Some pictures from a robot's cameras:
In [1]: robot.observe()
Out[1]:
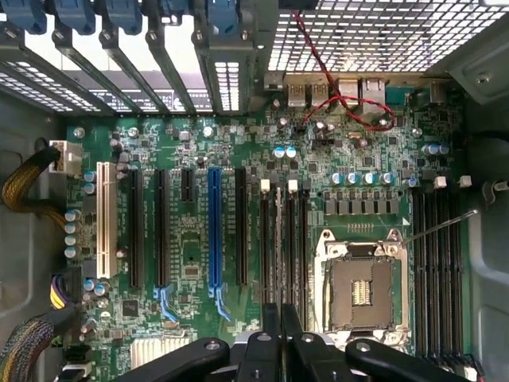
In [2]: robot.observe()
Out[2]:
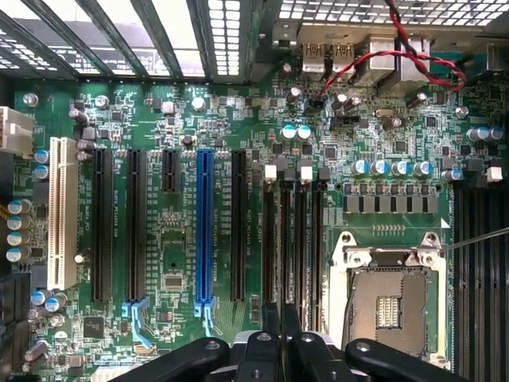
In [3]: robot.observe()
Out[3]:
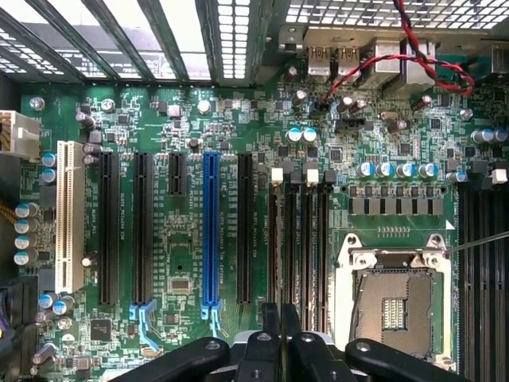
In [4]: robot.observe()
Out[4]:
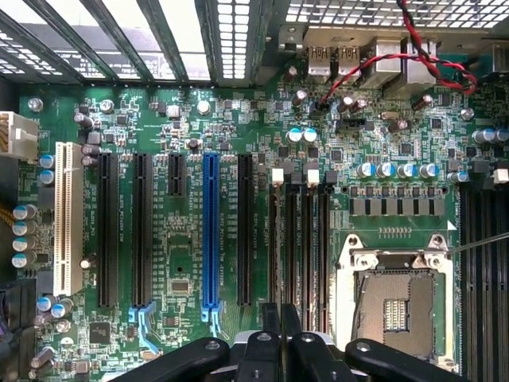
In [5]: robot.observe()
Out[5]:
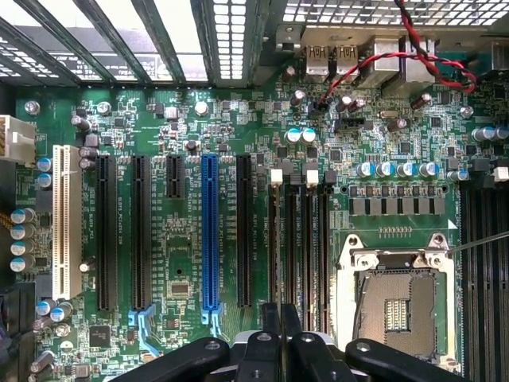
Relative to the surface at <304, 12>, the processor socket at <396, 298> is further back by 4.5 cm.
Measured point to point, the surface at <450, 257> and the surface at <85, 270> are 22.3 cm apart.
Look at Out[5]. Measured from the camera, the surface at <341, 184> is 19.7 cm away.
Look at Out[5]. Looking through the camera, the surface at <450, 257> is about 19.9 cm away.
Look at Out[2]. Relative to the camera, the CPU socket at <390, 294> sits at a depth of 19.8 cm.
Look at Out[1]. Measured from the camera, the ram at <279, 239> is 24.4 cm away.
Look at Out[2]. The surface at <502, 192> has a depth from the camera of 19.9 cm.
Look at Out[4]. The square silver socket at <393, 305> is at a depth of 19.7 cm.
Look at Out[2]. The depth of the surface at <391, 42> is 17.3 cm.
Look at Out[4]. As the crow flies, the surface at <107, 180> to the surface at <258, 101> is 10.3 cm.
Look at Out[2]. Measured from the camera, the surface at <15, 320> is 17.4 cm away.
